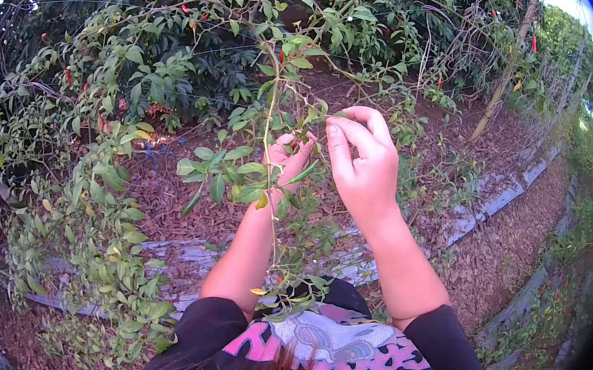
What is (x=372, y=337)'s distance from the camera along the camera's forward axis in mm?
247

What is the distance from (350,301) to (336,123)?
0.43 metres

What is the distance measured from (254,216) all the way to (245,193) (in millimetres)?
125

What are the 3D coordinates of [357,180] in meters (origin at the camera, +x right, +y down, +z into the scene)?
(0.063, -0.005, 0.227)

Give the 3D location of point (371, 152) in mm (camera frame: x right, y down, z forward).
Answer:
(75, -31, 217)

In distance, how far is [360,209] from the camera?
0.24 metres

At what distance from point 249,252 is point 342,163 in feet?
0.67

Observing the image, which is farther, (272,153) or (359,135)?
(272,153)

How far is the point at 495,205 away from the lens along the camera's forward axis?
171.4cm

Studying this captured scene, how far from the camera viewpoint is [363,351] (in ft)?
0.71

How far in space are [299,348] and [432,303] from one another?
199 millimetres

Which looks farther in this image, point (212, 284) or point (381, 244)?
point (212, 284)

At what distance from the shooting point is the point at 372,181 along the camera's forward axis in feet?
0.73

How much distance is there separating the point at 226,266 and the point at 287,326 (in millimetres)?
138

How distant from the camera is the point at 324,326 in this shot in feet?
0.96

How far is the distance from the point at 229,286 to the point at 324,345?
0.17 m

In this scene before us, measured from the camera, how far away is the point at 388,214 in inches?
9.58

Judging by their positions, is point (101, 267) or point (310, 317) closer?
point (101, 267)

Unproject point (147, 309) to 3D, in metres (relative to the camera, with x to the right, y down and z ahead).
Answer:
(-0.160, 0.141, 0.184)

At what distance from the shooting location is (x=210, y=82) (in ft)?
6.47

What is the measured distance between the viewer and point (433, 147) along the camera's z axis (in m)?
2.29
